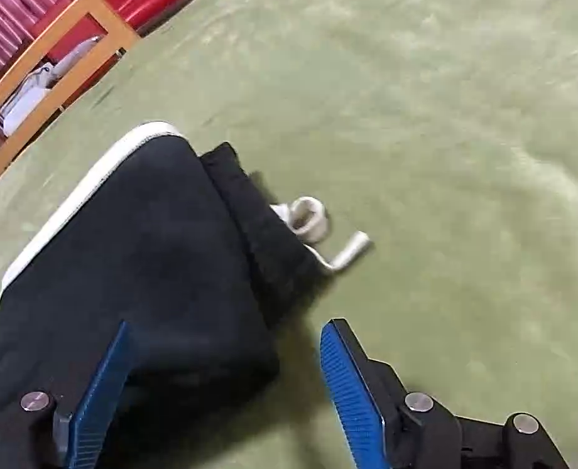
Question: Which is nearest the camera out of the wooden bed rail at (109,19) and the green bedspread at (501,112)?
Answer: the green bedspread

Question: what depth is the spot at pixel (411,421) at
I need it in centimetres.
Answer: about 8 cm

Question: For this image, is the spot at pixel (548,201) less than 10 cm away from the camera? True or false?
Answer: false

